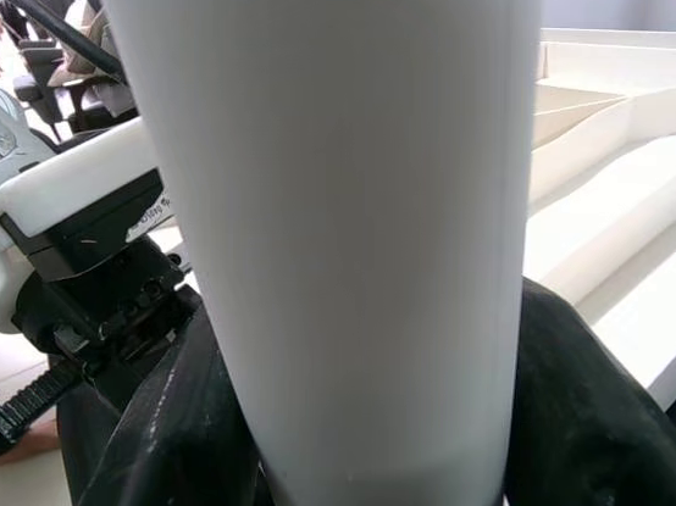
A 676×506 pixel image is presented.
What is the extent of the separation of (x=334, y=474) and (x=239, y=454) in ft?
0.039

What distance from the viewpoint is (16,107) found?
18.6 centimetres

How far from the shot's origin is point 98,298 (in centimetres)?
15.2

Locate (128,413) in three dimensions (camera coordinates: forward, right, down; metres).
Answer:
(0.057, -0.025, 0.019)

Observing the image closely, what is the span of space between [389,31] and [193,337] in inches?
1.75

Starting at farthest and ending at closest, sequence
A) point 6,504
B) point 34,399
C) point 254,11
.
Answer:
point 6,504 > point 34,399 > point 254,11

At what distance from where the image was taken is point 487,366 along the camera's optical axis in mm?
56

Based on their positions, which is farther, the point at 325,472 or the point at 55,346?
the point at 55,346

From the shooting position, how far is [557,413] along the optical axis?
5.7 cm

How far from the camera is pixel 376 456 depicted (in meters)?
0.057

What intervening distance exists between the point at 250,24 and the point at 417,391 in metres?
0.041

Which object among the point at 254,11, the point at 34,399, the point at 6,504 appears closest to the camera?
the point at 254,11

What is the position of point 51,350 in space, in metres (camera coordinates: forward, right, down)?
(0.158, -0.093, 0.032)

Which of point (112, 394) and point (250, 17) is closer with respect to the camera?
point (250, 17)

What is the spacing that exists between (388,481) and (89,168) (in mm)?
94

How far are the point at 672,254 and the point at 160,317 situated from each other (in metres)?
0.250

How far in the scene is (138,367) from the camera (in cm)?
16.3

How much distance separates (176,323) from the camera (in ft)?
0.552

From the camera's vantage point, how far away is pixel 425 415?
55mm

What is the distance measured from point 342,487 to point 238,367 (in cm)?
1.9

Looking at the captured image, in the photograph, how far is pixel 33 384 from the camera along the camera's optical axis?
6.15 inches

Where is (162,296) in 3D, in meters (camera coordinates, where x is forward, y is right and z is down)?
(0.162, -0.058, 0.014)
